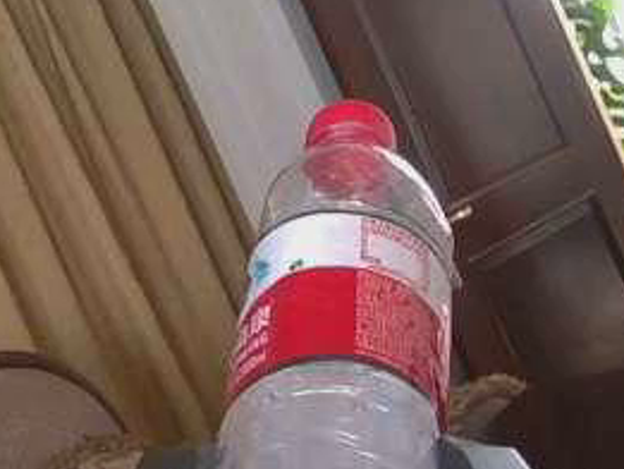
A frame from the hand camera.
estimated depth of the bottle at <340, 348> (m)	0.21
real distance the bottle at <340, 348> to the surface at <572, 137> (m)	2.49
farther item, the surface at <87, 204> vs the surface at <359, 44>	surface at <87, 204>
